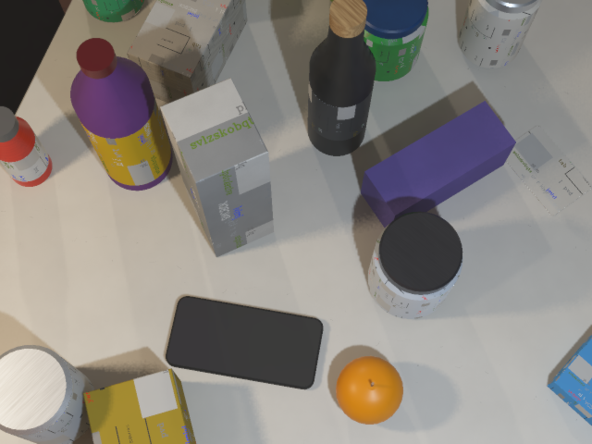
**how far away is the jar at x=414, y=265 from the camera in this shot
(Unit: m) A rough figure will do.**
0.82 m

**Given 1 m, is the bottle at x=120, y=117 nearer the camera than that? Write 1 for yes and 0 for no.**
1

**Between the bottle at x=120, y=117 and the jar at x=414, y=265, what's the distance, in m? A rough figure will do.**
0.28 m

**Tell me the distance from the viewpoint to the surface at x=384, y=198. (Unit: m) A rough figure will do.**
0.88 m

**Say whether the surface at x=372, y=268 sits closer to the lens than the surface at x=22, y=32 does. Write 1 for yes and 0 for no.**
1

**How far into the scene is the phone at x=244, y=342, counting from the camera, in m? A rough figure will do.**
0.89 m

**the depth at the surface at x=110, y=135, in m? A rough figure will do.**
0.82 m

**How far does the surface at x=512, y=115 lie from the point of view of this shot, in m? A rough figure will do.**
0.97 m

